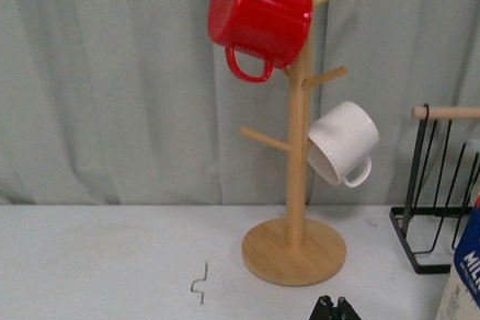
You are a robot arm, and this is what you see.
Looking through the camera, the cup at (343, 138) is about 46.3 cm away.
The width of the cup at (343, 138) is 8.7 cm.
